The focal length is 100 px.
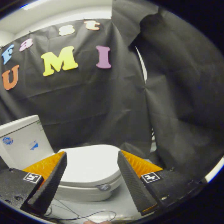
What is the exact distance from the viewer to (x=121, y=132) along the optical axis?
3.852ft

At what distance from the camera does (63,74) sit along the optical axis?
874mm

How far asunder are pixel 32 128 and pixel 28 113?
0.64 meters

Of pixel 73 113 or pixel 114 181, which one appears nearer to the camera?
pixel 114 181

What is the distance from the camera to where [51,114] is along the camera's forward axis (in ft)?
3.13

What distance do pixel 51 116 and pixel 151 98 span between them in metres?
1.03

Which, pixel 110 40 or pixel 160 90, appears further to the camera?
pixel 110 40

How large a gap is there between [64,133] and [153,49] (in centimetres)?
129.0

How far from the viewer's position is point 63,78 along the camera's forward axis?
888 millimetres

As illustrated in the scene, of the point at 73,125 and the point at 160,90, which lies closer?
the point at 160,90

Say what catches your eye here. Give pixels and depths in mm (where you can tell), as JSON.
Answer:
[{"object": "thin dark cable", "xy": [78, 216]}, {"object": "bowl", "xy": [81, 193]}, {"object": "white tank", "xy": [21, 140], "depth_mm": 328}]

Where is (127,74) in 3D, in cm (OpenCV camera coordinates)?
(17.6, -43.9, 96.1)

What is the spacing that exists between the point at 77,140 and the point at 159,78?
1.12 meters

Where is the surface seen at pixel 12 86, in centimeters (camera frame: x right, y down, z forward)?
(-115.4, -37.9, 69.6)

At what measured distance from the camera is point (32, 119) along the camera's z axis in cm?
47.3

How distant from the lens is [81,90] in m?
0.97

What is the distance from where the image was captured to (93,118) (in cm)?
109.3

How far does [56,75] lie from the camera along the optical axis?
2.802 feet
